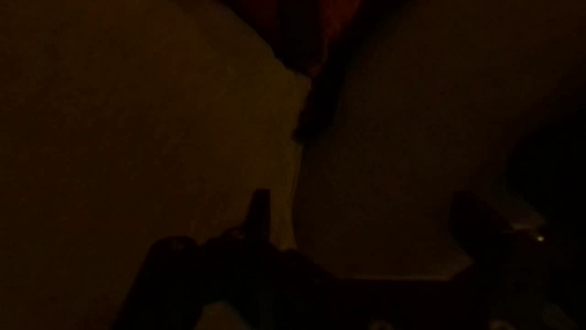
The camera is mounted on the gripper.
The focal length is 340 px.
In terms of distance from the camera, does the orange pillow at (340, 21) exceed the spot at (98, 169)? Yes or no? Yes.
